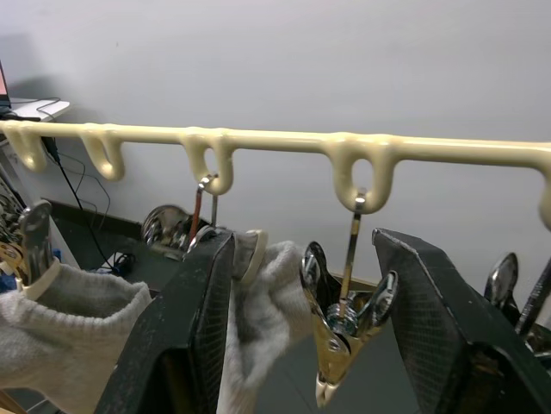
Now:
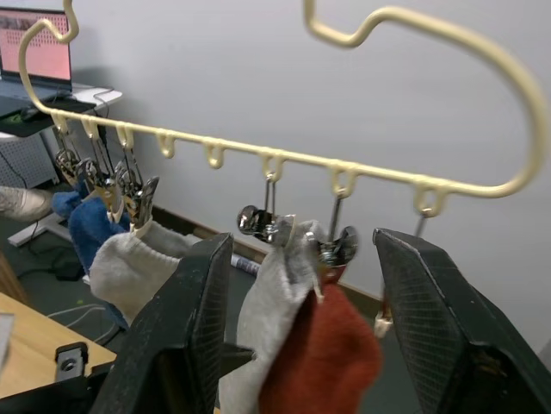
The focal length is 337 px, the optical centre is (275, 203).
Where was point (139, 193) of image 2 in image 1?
moved
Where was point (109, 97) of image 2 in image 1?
[55, 109]
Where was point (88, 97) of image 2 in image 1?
[30, 111]
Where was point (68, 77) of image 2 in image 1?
[4, 91]
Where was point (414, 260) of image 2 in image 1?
on the gripper
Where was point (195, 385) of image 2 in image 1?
on the gripper
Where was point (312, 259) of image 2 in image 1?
moved
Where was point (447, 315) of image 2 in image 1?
on the gripper
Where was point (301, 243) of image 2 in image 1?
moved
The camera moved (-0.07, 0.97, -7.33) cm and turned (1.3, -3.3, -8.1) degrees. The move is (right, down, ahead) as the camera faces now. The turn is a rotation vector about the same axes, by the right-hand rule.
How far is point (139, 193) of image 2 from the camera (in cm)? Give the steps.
Same point in image 1: it moved, so can't triangulate
Estimated depth ≈ 24.4 cm
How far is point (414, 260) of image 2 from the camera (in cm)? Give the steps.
Same point in image 1: it moves with the camera, so can't triangulate
Estimated depth ≈ 7.9 cm
